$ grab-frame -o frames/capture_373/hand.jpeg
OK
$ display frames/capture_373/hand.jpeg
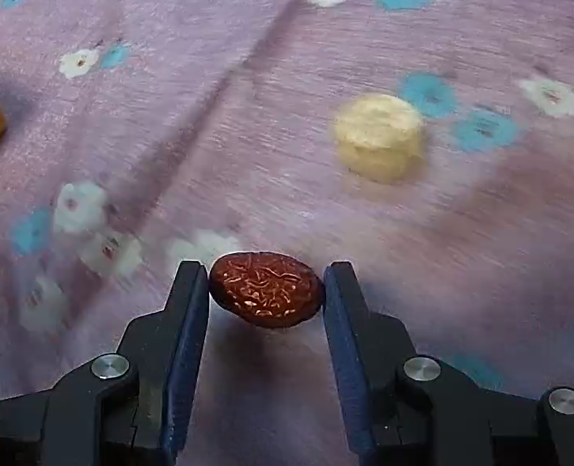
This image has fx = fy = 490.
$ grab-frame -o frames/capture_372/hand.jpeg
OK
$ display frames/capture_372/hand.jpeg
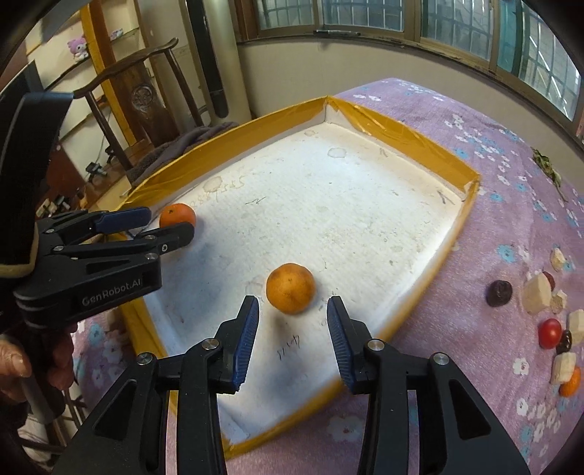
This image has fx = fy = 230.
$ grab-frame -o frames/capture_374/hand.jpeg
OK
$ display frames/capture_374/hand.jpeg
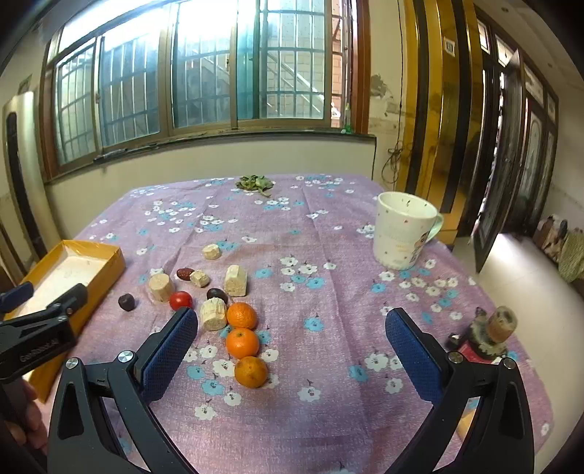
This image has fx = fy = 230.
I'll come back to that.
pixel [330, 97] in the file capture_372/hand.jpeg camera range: 25.6 centimetres.
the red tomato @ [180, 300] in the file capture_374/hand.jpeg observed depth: 24.8 centimetres.
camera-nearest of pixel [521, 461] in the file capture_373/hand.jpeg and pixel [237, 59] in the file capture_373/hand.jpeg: Pixel [521, 461] in the file capture_373/hand.jpeg.
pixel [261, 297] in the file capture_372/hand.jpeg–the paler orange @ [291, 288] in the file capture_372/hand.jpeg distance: 3.4 centimetres.
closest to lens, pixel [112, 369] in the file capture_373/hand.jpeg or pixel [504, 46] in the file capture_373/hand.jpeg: Pixel [112, 369] in the file capture_373/hand.jpeg.
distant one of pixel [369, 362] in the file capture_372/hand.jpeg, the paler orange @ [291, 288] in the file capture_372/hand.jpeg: The paler orange @ [291, 288] in the file capture_372/hand.jpeg.
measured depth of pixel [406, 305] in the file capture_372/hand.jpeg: 10.7 centimetres.
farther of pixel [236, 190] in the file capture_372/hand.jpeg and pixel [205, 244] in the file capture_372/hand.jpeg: Pixel [236, 190] in the file capture_372/hand.jpeg.
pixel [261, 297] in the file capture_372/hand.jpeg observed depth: 15.6 centimetres.
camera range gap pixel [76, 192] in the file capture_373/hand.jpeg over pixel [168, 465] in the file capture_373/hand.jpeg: 8.6 centimetres.
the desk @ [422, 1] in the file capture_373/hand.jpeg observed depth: 20.0 centimetres.
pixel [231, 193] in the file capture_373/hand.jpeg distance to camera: 16.1 centimetres.
